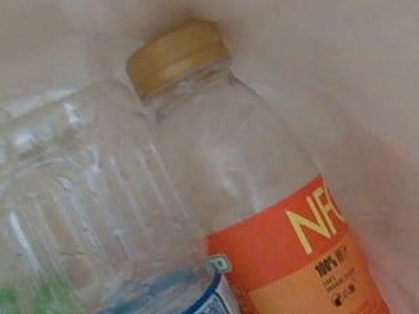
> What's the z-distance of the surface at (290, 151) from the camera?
Approx. 21.3 cm
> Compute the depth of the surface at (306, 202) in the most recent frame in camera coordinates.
Approx. 20.3 cm
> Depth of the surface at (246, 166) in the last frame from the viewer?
Approx. 20.9 cm
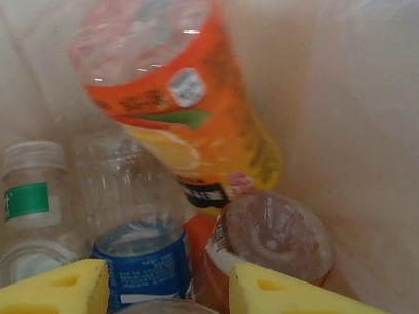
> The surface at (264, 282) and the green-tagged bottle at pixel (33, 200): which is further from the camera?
The green-tagged bottle at pixel (33, 200)
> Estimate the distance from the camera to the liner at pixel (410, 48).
Approx. 13.6 cm
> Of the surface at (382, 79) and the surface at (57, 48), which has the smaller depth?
The surface at (382, 79)
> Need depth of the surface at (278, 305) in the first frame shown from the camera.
Approx. 19.7 cm
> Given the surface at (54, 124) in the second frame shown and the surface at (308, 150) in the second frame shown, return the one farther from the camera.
The surface at (54, 124) in the second frame shown
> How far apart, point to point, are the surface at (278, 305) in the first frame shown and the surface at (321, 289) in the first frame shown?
Approx. 1.6 cm
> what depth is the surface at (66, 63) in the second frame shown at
Approx. 22.9 cm
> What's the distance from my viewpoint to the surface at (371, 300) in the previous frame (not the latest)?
Approx. 20.4 cm
